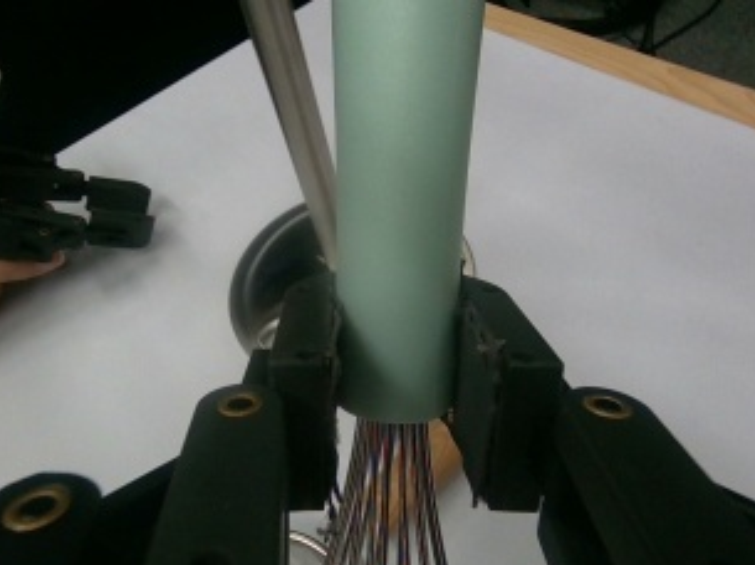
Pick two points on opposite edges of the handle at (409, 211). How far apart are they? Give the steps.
Physical size ≈ 2.1 cm
Edge pixels: (337, 211), (464, 211)
Size in the image = 464 - 337 = 127 px
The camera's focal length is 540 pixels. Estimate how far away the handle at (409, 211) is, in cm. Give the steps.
Depth = focal length × physical size / size in the image = 540 × 2.1 / 127 = 8.9 cm
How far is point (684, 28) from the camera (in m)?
1.383
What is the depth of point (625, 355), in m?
0.267
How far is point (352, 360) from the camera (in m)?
0.096
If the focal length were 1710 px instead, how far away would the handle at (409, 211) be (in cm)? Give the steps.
Depth = focal length × physical size / size in the image = 1710 × 2.1 / 127 = 28.3 cm
